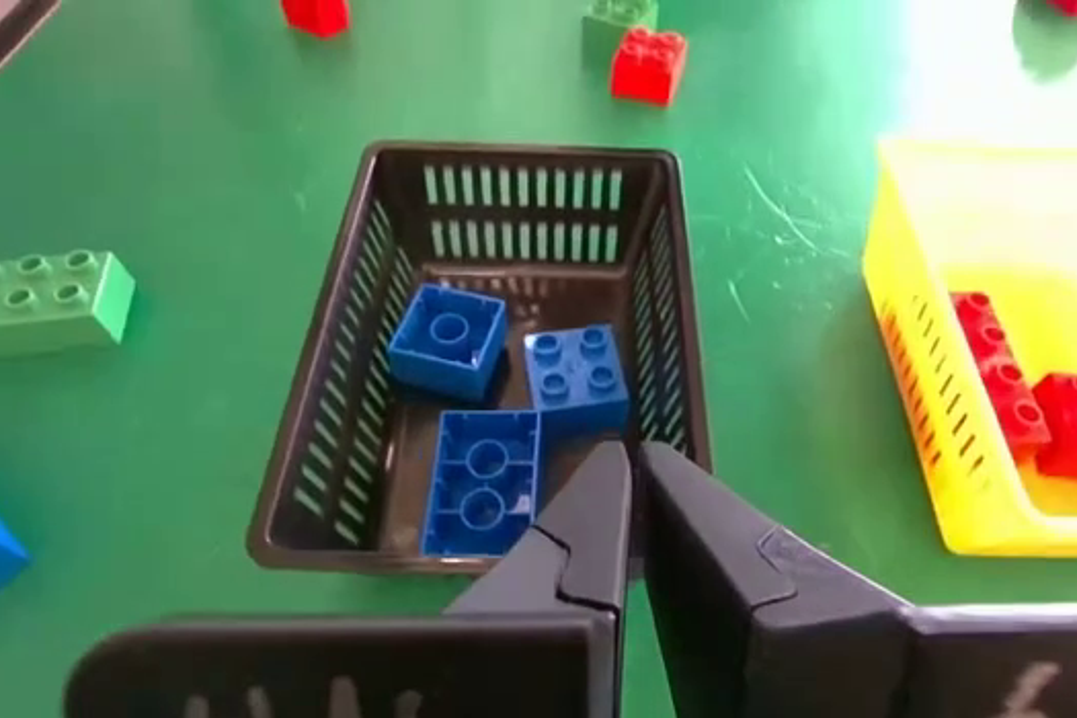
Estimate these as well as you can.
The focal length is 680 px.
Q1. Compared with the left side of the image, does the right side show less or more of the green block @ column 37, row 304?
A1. less

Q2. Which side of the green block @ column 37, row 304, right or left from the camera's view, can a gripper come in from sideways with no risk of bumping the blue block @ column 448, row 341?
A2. left

